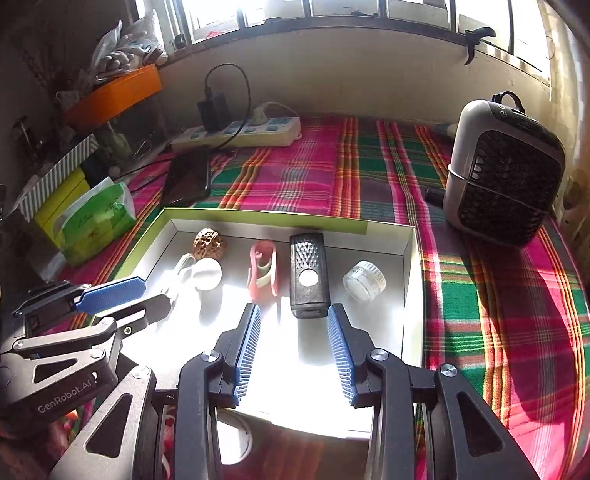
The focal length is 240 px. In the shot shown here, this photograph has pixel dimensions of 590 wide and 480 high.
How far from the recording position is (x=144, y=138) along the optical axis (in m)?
0.452

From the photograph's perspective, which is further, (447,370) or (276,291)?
(276,291)

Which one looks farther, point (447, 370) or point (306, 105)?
point (306, 105)

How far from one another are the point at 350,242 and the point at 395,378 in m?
0.137

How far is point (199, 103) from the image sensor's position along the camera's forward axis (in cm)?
35.2

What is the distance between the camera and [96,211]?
23.9cm

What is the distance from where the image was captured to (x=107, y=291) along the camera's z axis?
12.5 cm

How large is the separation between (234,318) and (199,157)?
29.3 cm

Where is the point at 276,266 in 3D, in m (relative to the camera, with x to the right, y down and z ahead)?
(-0.015, 0.020, 0.182)

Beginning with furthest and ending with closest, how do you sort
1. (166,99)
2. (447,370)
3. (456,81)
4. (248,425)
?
(166,99)
(456,81)
(248,425)
(447,370)

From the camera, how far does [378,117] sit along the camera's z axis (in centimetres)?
41.3

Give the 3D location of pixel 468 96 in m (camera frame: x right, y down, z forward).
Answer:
(0.336, -0.284, 0.303)

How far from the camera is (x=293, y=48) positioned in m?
0.349

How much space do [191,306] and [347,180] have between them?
21.8 cm

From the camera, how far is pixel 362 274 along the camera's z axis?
6.09 inches

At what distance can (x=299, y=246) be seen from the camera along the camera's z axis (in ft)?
0.595

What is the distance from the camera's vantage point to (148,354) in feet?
0.501

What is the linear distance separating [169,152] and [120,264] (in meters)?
0.308

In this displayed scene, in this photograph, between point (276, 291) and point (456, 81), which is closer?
point (276, 291)

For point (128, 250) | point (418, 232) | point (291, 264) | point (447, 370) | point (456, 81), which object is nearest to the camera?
point (447, 370)

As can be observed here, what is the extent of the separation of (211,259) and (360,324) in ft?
0.413

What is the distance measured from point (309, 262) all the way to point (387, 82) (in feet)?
1.322

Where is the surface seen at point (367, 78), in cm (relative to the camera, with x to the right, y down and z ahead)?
(13.8, -30.9, 36.0)
